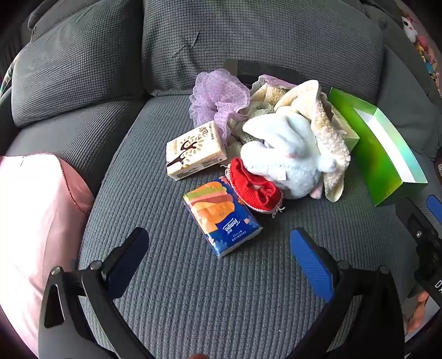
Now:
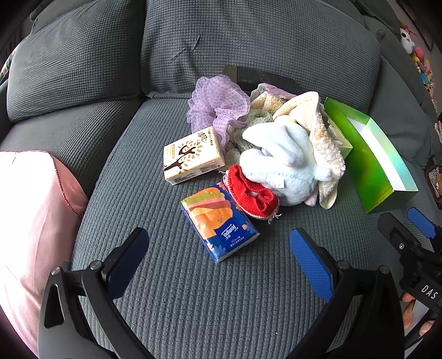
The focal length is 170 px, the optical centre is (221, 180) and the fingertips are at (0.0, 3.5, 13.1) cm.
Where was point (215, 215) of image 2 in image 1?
[216, 209]
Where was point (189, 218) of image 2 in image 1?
[191, 212]
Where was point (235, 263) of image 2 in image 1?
[238, 258]
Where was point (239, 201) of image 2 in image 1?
[241, 195]
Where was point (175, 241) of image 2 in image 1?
[178, 236]
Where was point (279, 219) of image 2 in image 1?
[284, 213]
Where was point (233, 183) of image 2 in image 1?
[235, 177]
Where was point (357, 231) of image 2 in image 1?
[365, 225]
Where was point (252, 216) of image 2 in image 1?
[254, 210]
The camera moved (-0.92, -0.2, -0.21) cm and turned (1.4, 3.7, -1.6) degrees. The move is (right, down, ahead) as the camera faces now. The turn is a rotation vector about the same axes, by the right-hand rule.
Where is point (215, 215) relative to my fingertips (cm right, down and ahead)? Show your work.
Match in image 1: (216, 209)
Lens distortion: too large to triangulate
Depth ≈ 16.0 cm
Right of the camera = (x - centre x) · depth / focal length = (215 - 221) · 16.0 / 170 = -0.6 cm
Down from the camera = (y - centre y) · depth / focal length = (215 - 180) · 16.0 / 170 = 3.3 cm
Offset = (right, down, depth) - fingertips = (-0.6, 3.3, 16.0) - (0.0, 3.5, 13.1) = (-0.6, -0.2, 2.9) cm
Between the fingers? no
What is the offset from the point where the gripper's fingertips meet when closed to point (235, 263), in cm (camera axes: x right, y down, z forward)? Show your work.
Match in image 1: (238, 258)
Lens distortion: small
Without the rotation = (238, 258) rotated by (-1.4, -3.7, 1.6) degrees = (225, 263)
Disparity in x = 225 - 235 = -10 px
Pixels from centre = 225 - 221 = 4 px
Depth = (focal length · move right - pixels from centre · move ahead) / disparity = (170 · (-0.92) - 4 · (-0.21)) / (-10) = (-156.4 - (-0.84)) / (-10) = -155.56 / (-10) = 15.6 cm
Right of the camera ≈ 1.4 cm
Down from the camera ≈ 8.4 cm
Offset = (right, down, depth) - fingertips = (1.4, 8.4, 15.6) - (0.0, 3.5, 13.1) = (1.4, 4.9, 2.5) cm
Between the fingers? no
